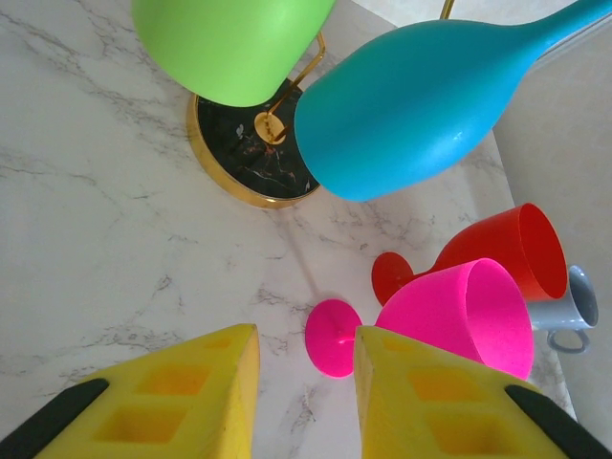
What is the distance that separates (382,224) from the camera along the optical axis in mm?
459

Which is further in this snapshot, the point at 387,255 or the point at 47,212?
the point at 387,255

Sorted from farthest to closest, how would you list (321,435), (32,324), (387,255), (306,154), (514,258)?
(387,255)
(321,435)
(514,258)
(32,324)
(306,154)

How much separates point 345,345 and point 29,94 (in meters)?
0.34

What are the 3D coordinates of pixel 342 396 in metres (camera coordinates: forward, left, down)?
(0.353, -0.036, 0.159)

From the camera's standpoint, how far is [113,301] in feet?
0.87

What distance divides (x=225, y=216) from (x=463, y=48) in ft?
0.79

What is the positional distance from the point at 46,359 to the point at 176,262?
10.5 cm

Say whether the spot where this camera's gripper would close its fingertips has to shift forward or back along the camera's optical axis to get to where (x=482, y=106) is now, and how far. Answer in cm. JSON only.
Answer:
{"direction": "forward", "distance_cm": 5.4}

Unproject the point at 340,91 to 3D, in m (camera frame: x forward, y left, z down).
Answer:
(0.173, -0.017, -0.063)

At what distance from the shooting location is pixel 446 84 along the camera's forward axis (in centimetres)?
14.8

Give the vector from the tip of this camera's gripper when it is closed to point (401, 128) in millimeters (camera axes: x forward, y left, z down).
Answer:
(63, -40, -72)

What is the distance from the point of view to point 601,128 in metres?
0.64

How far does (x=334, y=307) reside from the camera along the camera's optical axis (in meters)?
0.38

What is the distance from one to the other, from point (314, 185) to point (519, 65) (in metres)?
0.25

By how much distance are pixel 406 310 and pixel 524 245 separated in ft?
0.54

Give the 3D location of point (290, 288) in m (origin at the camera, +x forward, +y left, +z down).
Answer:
(0.354, 0.014, 0.057)

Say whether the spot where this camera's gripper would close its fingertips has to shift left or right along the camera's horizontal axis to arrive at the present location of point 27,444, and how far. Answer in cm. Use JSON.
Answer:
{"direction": "left", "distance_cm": 3.8}

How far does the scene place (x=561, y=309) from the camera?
0.50 m

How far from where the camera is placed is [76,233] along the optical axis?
0.864 ft

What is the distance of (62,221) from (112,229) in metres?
0.03

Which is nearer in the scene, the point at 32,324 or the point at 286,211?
the point at 32,324

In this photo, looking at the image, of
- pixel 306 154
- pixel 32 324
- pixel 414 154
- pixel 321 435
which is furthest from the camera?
pixel 321 435

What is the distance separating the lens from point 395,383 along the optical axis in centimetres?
6.4

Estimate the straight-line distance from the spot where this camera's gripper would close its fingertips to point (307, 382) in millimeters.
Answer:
264

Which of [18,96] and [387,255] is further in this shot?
[387,255]

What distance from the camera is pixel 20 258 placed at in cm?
24.1
